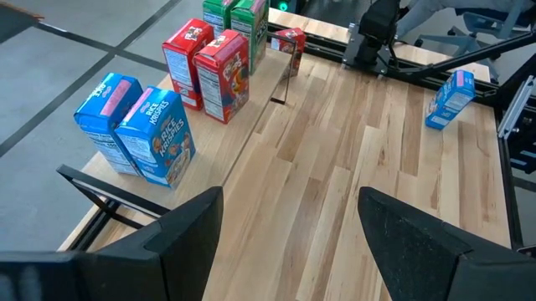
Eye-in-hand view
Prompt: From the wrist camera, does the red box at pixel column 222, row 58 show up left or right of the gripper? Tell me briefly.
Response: Confirmed: left.

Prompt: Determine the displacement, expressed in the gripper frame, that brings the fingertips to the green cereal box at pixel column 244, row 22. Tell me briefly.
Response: The fingertips need to go 0.051 metres to the left, 0.105 metres up and 0.381 metres forward.

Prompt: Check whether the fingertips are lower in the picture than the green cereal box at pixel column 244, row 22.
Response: Yes.

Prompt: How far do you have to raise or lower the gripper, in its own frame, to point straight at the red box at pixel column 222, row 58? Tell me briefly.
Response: Offset is 0.050 metres up.

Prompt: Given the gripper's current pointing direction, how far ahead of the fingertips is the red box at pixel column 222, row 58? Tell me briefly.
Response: Approx. 0.278 metres.

